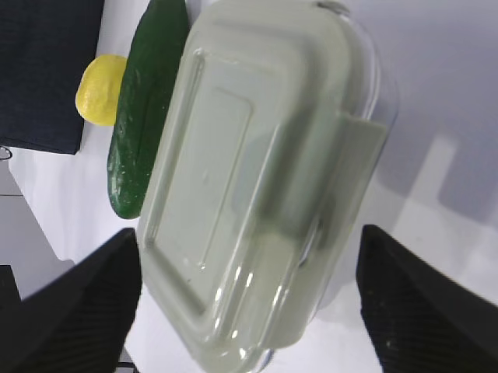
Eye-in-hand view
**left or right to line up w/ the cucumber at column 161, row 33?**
left

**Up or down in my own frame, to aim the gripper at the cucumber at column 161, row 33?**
up

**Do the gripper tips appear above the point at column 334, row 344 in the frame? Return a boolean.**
True

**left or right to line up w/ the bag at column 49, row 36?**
left

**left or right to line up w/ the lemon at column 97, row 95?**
left

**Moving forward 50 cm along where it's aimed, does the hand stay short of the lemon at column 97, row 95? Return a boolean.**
False

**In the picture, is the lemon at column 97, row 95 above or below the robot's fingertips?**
Above

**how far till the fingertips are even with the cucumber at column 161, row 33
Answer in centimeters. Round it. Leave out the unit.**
17

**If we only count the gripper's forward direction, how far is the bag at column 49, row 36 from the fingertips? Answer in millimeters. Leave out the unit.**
307

